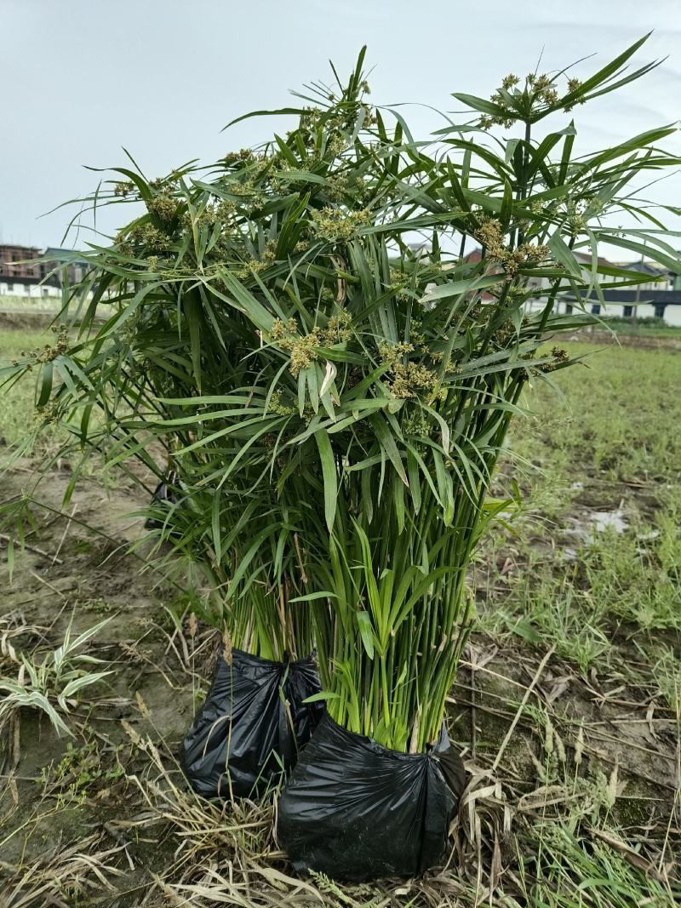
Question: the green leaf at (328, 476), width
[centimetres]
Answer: 1.6 cm

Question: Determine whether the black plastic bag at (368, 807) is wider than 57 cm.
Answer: no

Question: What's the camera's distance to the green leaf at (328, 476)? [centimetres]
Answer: 97.5 cm

